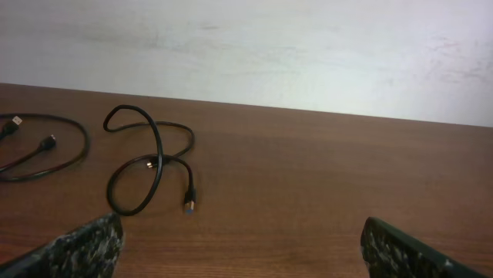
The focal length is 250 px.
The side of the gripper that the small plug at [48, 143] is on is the left.
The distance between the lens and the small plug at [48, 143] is 388 mm.
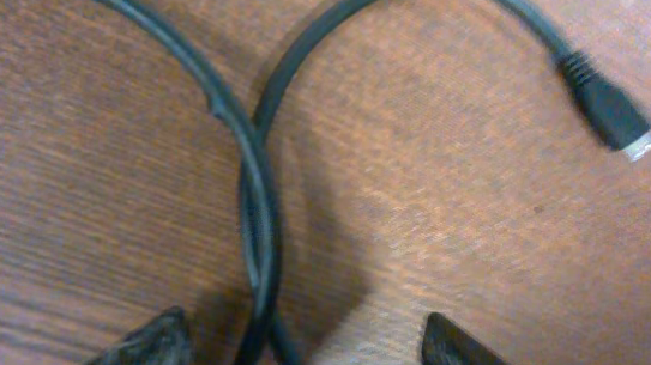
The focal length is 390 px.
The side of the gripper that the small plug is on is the right.
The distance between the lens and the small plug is 145 mm.
